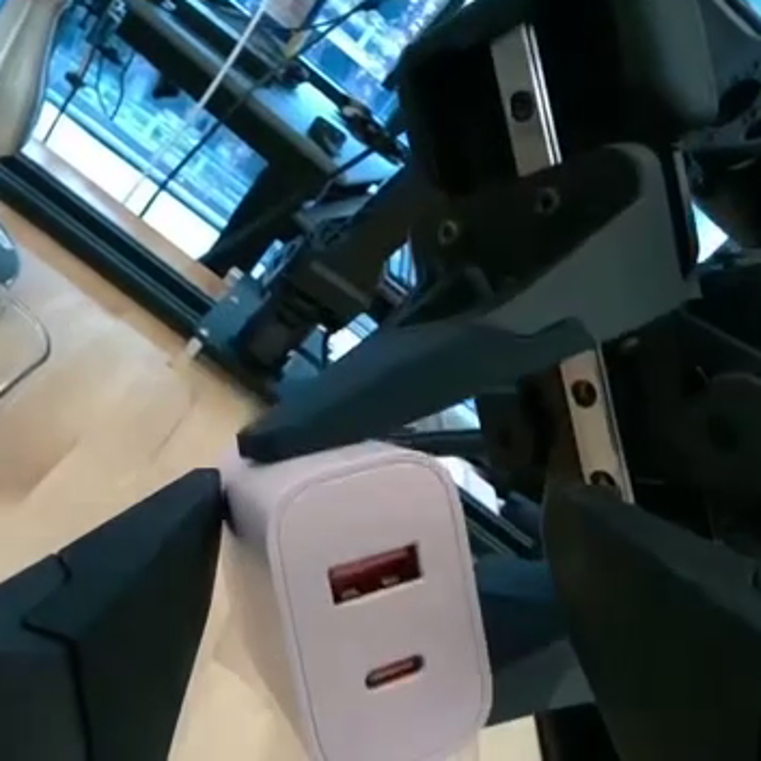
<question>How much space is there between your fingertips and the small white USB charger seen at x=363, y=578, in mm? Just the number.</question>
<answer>22</answer>
